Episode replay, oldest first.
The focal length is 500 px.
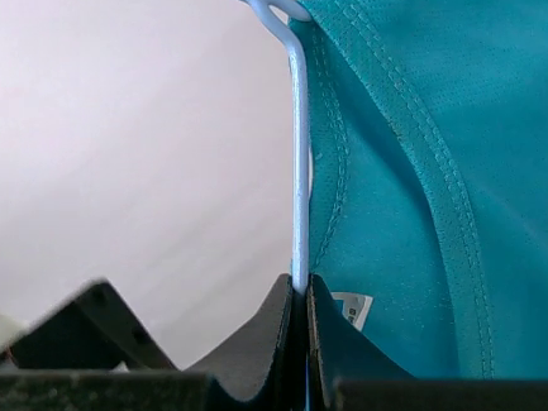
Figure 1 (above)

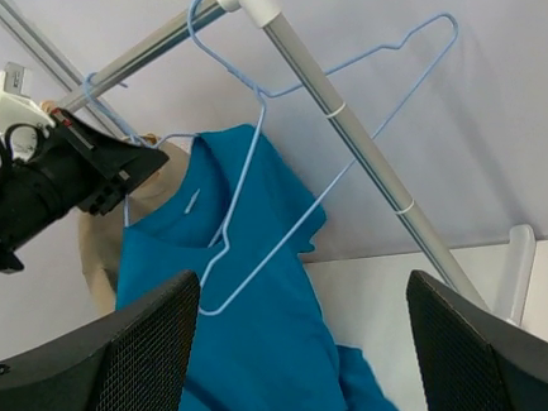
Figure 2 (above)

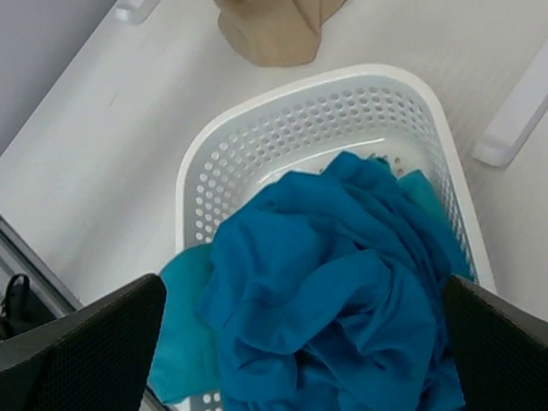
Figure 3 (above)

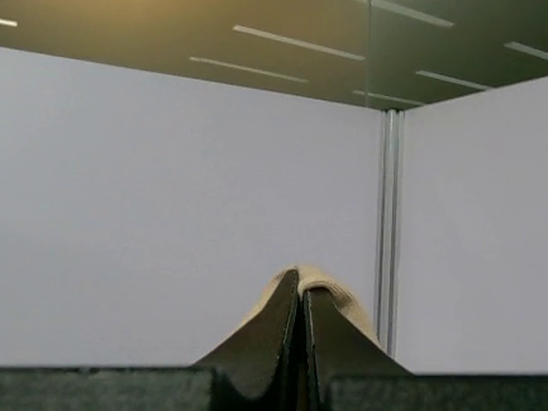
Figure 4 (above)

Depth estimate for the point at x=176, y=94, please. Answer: around 749 millimetres
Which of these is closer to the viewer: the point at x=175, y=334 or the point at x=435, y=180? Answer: the point at x=175, y=334
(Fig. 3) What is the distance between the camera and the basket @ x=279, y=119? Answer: around 466 millimetres
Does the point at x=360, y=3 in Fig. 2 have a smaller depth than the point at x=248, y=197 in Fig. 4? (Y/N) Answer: Y
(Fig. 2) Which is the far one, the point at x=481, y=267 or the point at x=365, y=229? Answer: the point at x=365, y=229
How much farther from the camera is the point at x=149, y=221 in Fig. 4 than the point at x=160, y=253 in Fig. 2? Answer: 143 millimetres
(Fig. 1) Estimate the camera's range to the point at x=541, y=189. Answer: around 177 millimetres
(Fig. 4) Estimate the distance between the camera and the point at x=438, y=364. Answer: around 769 millimetres
